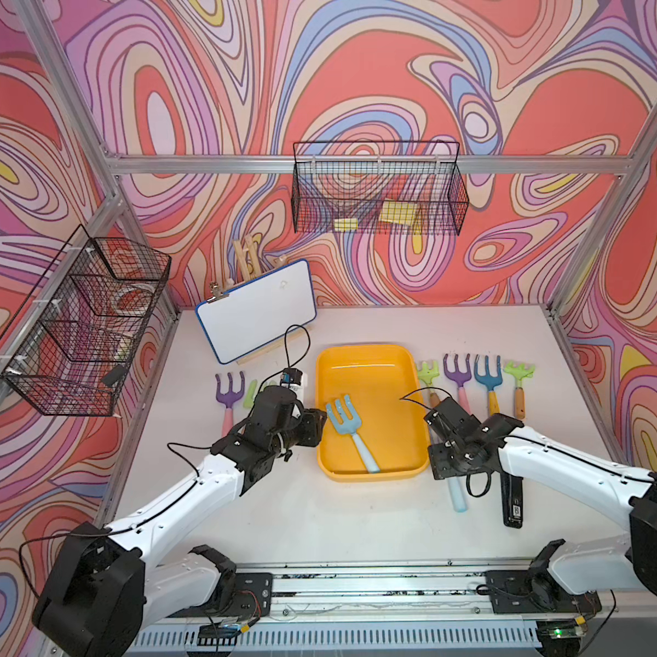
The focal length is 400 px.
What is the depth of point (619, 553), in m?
0.513
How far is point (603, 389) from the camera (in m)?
1.050
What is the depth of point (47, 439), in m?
0.761
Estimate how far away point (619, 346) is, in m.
0.981
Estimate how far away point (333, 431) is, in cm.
95.7
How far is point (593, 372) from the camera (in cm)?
109.2
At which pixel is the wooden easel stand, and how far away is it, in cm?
(246, 263), 92.8 cm
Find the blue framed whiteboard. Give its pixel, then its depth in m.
(243, 319), 0.933 m
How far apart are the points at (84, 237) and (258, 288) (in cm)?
36.6
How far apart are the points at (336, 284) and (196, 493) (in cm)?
80.0
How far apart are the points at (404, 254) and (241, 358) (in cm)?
53.3
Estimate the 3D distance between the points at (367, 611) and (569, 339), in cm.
93.7
